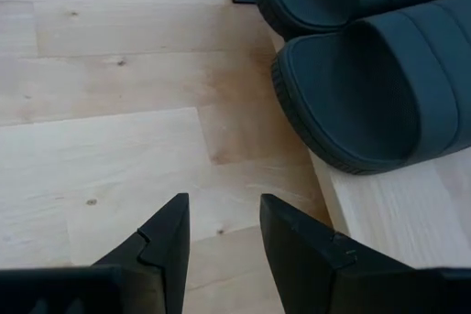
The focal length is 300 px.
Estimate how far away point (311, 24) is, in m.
0.19
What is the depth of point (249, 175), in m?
0.22
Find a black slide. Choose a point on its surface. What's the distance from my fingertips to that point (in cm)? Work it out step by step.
Where the fingertips would meet: at (226, 204), depth ≈ 11.0 cm
Black slide: at (382, 83), depth ≈ 17.1 cm
Ahead = object depth − fingertip depth = 17.1 − 11.0 = 6.1 cm
Right of the fingertips ≈ 9.7 cm
Down from the fingertips ≈ -5.9 cm
Straight-line distance = √(ahead² + right² + down²) = √(6.1² + 9.7² + (-5.9)²) = 12.9 cm
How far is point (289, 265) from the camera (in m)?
0.08
